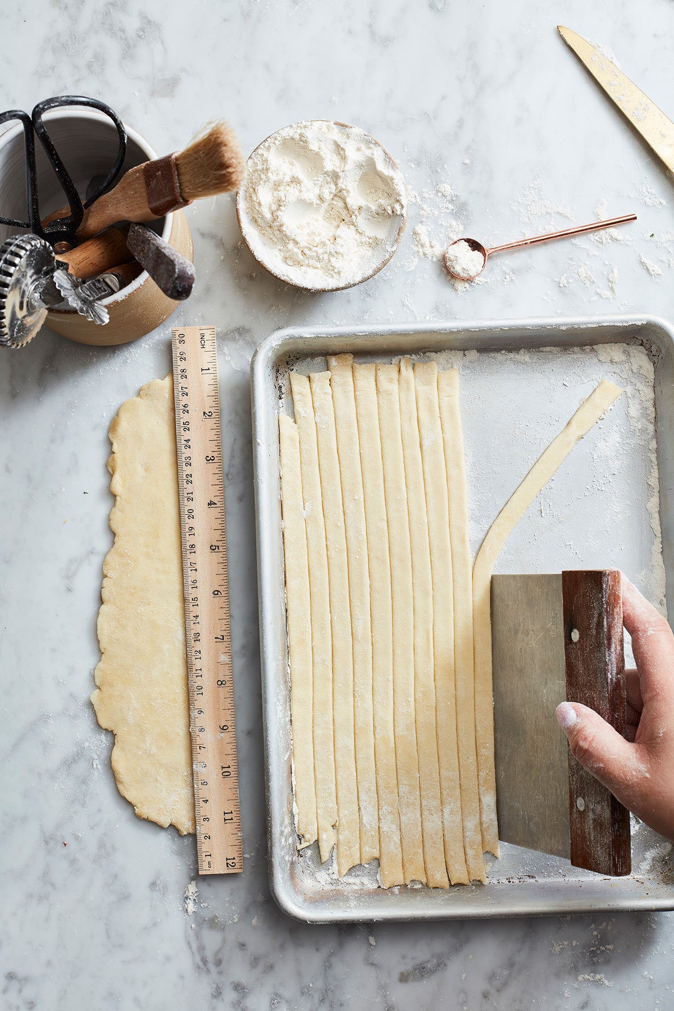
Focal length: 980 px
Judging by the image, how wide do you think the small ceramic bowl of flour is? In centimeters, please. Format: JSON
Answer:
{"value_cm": 9.3}
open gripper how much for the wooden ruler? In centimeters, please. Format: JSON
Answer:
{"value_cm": 2.3}
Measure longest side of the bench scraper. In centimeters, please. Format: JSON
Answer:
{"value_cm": 14.6}
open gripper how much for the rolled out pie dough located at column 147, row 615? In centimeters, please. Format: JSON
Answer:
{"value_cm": 4.8}
